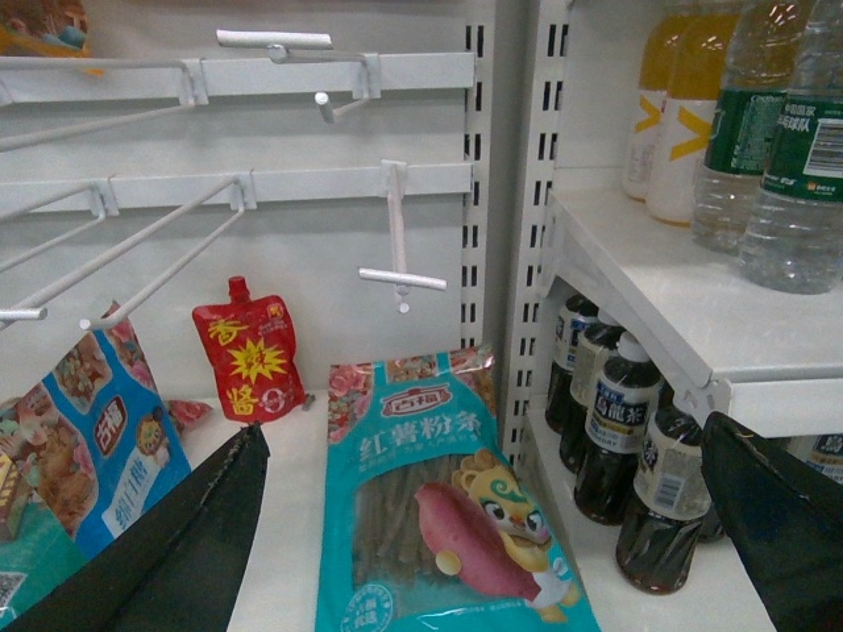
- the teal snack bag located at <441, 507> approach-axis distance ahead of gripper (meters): 0.224
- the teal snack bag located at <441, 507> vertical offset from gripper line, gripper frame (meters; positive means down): 0.277
